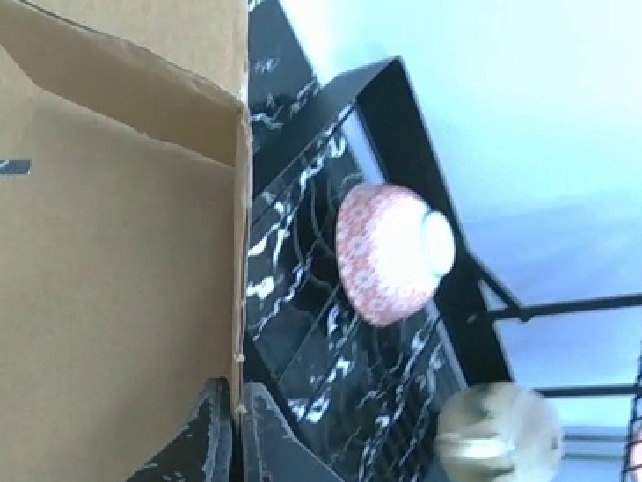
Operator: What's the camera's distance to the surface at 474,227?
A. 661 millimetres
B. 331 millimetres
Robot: A. 661 millimetres
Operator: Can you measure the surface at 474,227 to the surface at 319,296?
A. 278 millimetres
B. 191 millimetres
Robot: B. 191 millimetres
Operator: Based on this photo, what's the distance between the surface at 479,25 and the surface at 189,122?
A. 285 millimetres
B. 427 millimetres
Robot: B. 427 millimetres
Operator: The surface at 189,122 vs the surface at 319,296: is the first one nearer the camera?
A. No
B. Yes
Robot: B. Yes
